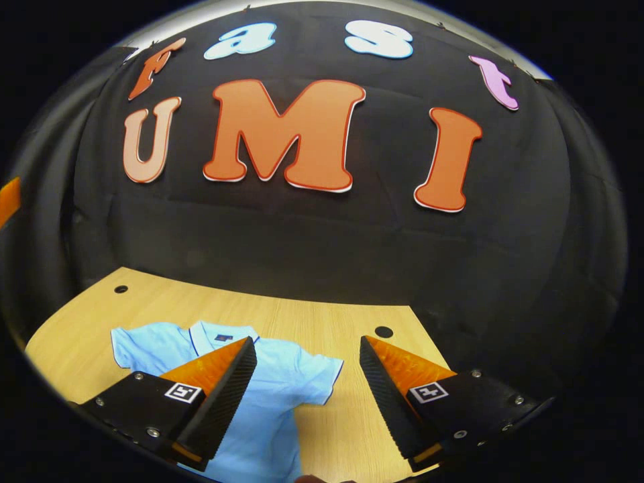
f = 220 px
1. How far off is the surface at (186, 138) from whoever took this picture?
40 cm.
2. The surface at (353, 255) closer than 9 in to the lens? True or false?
False.
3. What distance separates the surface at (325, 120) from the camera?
I'd say 39 cm.
